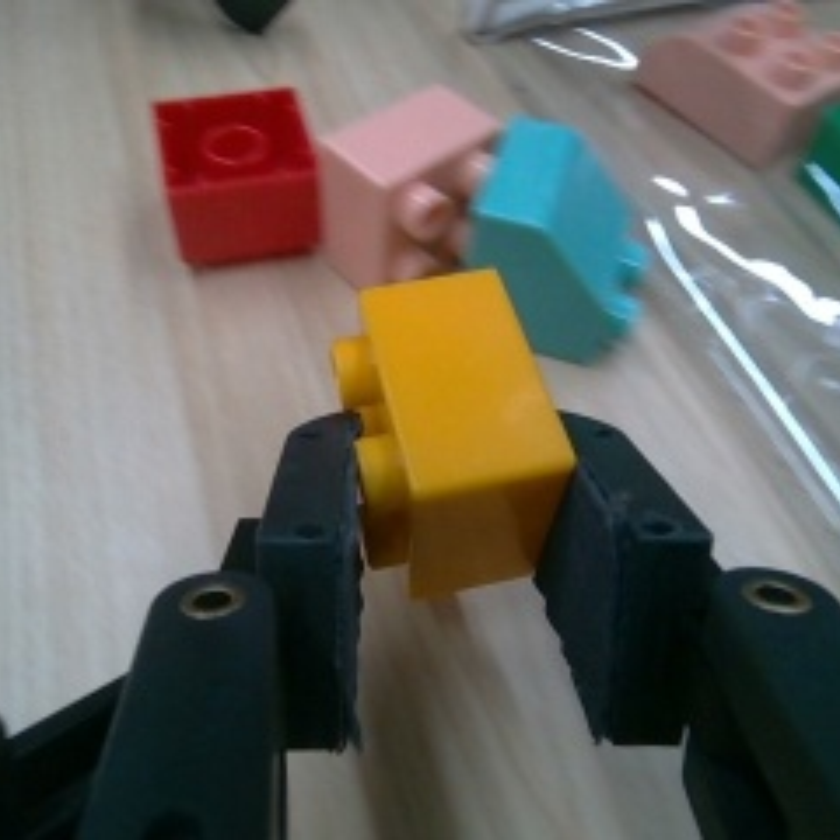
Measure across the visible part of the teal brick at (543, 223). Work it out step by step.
Real size ≈ 4.1 cm
Edge pixels: (494, 161), (628, 331)
Apparent size = √((628 - 494)² + (331 - 161)²) = 216 px
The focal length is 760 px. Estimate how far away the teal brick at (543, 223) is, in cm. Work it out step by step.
Depth = focal length · real size / apparent size = 760 · 4.1 / 216 = 14.4 cm
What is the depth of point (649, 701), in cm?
7.6
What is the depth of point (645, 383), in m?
0.152
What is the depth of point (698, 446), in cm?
14.4
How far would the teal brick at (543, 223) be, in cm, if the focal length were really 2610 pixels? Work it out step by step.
Depth = focal length · real size / apparent size = 2610 · 4.1 / 216 = 49.5 cm
